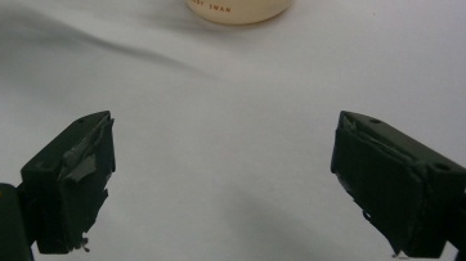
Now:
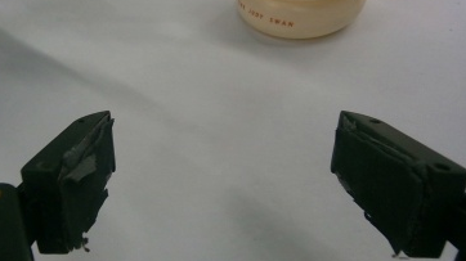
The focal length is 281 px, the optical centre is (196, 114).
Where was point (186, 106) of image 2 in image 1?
[129, 89]
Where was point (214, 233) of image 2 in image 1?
[144, 204]
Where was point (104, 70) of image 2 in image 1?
[54, 59]
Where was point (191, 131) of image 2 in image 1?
[131, 113]
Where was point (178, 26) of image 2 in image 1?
[128, 15]
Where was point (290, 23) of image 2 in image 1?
[227, 9]
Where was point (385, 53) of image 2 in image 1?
[317, 35]
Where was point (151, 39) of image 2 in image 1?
[101, 28]
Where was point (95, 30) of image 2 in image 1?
[48, 21]
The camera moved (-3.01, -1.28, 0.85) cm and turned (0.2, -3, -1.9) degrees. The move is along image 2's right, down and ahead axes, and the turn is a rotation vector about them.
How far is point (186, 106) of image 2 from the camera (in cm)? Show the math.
Match in image 1: (129, 89)
Lens distortion: small
Corrected for the turn = (129, 89) rotated by (-0.2, 3, 1.9) degrees = (145, 88)
Parallax in x = 145 - 186 = -41 px
Pixels from centre = 145 - 196 = -51 px
Depth = (focal length * move right - pixels from centre * move ahead) / parallax = (281 * (-3.01) - (-51) * 0.85) / (-41) = (-845.81 - (-43.35)) / (-41) = -802.46 / (-41) = 19.6 cm
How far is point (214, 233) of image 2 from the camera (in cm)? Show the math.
Match in image 1: (144, 204)
Lens distortion: small
Corrected for the turn = (144, 204) rotated by (-0.2, 3, 1.9) degrees = (156, 203)
Parallax in x = 156 - 214 = -58 px
Pixels from centre = 156 - 196 = -40 px
Depth = (focal length * move right - pixels from centre * move ahead) / parallax = (281 * (-3.01) - (-40) * 0.85) / (-58) = (-845.81 - (-34)) / (-58) = -811.81 / (-58) = 14.0 cm
